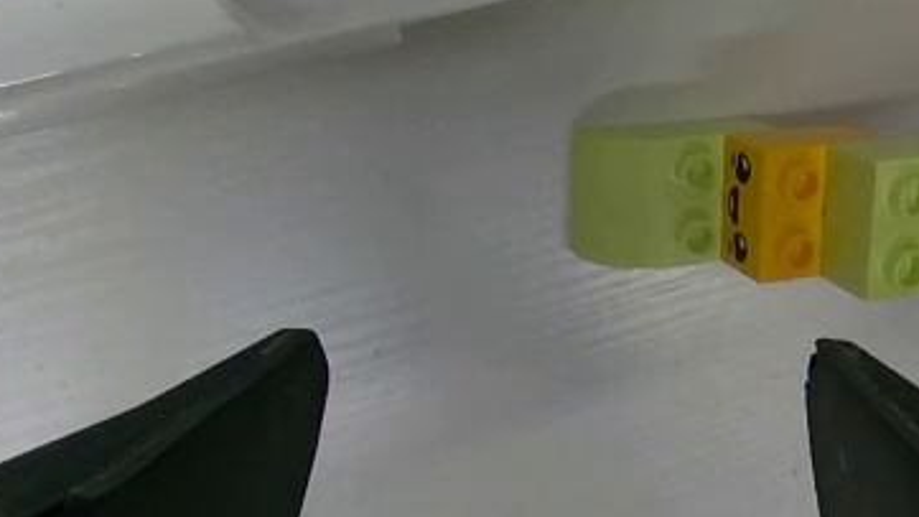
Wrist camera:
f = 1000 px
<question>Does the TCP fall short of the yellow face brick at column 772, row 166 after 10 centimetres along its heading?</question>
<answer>no</answer>
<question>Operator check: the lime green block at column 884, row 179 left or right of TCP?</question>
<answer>right</answer>
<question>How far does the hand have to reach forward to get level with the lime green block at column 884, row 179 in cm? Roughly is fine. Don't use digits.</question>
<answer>six centimetres</answer>
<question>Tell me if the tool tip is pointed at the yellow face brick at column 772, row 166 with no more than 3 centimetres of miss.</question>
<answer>no</answer>
